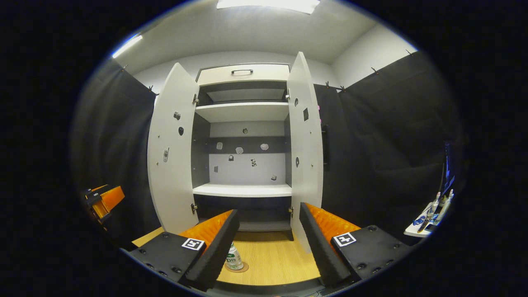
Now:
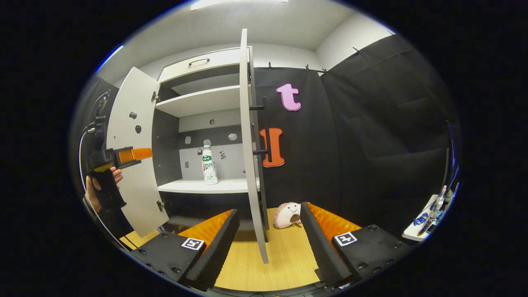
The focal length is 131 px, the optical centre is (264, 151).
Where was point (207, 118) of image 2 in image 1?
[240, 127]
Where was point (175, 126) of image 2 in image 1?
[207, 131]
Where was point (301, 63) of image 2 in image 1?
[319, 78]
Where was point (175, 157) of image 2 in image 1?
[205, 161]
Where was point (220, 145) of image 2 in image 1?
[252, 154]
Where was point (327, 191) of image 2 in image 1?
[338, 199]
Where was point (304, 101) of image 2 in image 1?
[324, 117]
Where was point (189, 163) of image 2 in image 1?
[218, 168]
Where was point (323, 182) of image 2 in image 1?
[335, 191]
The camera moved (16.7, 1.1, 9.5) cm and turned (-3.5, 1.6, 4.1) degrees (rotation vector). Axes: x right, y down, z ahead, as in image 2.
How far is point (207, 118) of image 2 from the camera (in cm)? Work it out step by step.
In image 1: (240, 127)
Lens distortion: too large to triangulate
Depth ≈ 78.4 cm
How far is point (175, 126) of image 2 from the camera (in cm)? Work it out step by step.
In image 1: (207, 131)
Lens distortion: too large to triangulate
Depth ≈ 72.3 cm
